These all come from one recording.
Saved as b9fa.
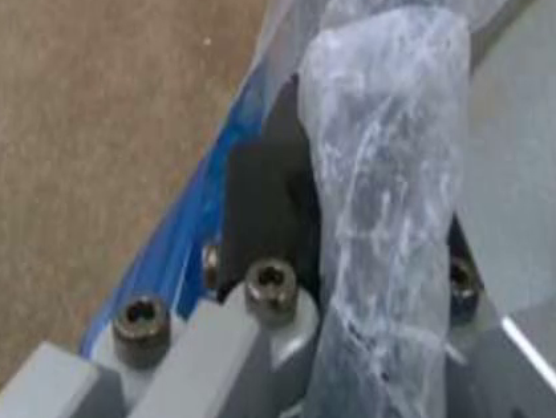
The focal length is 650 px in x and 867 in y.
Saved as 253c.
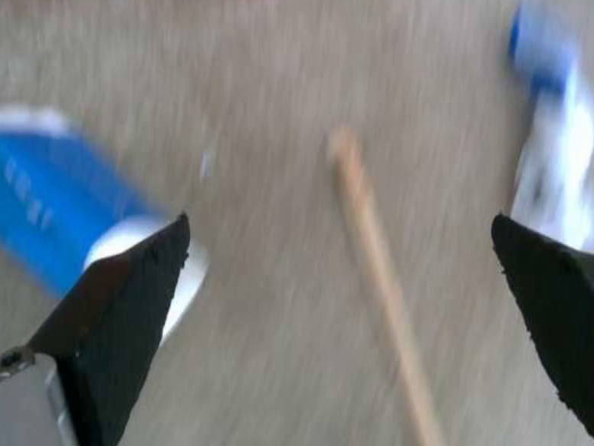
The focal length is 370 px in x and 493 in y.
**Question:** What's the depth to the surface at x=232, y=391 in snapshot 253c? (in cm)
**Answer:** 23.6 centimeters

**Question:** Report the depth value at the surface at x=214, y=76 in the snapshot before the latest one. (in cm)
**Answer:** 56.8 centimeters

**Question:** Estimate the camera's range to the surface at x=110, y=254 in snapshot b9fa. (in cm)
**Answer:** 48.3 centimeters

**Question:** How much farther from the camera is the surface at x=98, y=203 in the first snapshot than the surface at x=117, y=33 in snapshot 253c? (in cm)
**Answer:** 24.9 centimeters

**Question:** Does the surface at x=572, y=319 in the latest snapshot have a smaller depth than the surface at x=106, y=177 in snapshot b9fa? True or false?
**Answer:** true

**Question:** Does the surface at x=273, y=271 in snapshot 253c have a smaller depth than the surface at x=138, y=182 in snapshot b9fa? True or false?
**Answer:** true

